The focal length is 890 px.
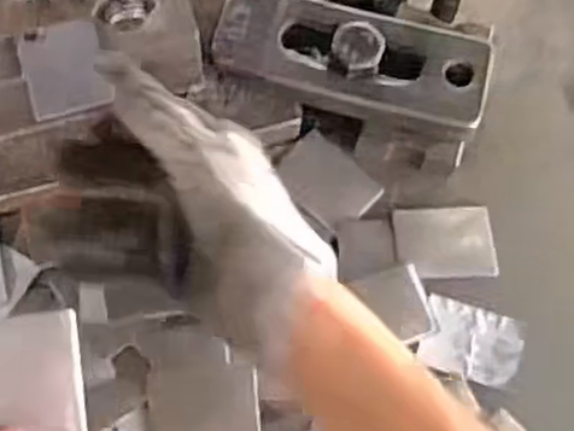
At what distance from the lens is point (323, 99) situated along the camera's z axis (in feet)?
1.403

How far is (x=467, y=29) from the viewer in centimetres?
45.9

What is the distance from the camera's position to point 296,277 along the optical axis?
12.41 inches

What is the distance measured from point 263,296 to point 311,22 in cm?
16.3

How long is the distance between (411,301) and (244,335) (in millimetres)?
123

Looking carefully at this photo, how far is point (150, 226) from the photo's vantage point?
0.370m

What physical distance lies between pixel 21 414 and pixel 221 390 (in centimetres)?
12.0

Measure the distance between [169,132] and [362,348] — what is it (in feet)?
0.354

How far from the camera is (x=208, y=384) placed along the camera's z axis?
405 mm

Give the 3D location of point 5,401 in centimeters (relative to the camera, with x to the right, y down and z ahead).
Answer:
(-9.6, 6.3, 30.1)

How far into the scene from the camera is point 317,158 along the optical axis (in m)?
0.454

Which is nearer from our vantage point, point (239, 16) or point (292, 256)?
point (292, 256)

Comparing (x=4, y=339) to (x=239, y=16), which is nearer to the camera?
(x=4, y=339)

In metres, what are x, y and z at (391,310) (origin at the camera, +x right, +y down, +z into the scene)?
(0.049, 0.045, 0.426)

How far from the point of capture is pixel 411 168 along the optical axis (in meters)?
0.444

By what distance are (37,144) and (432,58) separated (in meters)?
0.194

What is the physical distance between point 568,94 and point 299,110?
1065 mm

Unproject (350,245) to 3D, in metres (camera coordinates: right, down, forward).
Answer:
(0.030, 0.014, 0.434)

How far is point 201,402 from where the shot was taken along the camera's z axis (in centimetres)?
40.4

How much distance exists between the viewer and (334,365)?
317 mm
